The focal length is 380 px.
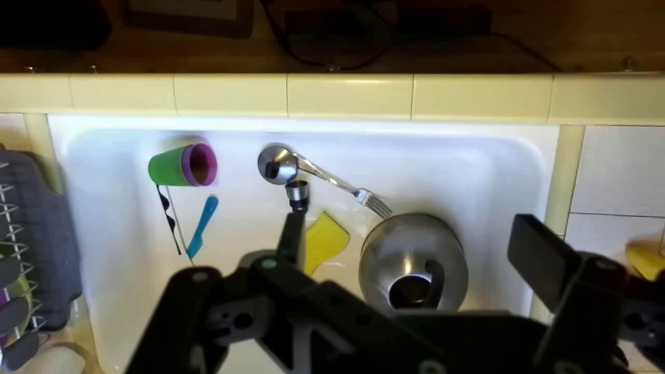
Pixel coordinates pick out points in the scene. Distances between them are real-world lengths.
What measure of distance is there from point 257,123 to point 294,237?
0.383 m

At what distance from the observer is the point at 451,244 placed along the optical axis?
613mm

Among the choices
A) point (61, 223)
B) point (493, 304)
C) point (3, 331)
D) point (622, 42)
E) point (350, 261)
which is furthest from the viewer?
point (622, 42)

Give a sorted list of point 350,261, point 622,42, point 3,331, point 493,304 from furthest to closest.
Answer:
point 622,42, point 350,261, point 493,304, point 3,331

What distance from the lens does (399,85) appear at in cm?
44.9

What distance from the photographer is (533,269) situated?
143mm

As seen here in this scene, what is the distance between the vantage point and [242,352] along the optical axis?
0.730 meters

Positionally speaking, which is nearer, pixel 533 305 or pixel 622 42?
pixel 533 305

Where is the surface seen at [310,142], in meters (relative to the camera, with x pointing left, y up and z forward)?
(0.044, 0.080, 0.669)

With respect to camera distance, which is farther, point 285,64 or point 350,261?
point 285,64

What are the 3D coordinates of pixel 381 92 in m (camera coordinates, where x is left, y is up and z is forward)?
(-0.054, 0.113, 0.453)

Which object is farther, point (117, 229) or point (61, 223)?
point (117, 229)

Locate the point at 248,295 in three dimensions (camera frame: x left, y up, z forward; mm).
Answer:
(25, -31, 111)

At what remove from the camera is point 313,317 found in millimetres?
87

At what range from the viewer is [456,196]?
0.654 m

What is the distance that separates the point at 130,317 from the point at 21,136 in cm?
37.1

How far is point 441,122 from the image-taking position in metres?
0.464

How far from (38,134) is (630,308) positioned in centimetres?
70.0

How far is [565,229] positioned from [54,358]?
31.78 inches

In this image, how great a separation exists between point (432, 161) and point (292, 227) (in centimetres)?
53.6

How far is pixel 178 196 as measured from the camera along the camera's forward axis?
0.751 meters

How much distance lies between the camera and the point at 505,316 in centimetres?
9.5

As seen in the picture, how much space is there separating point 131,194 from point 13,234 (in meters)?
0.204
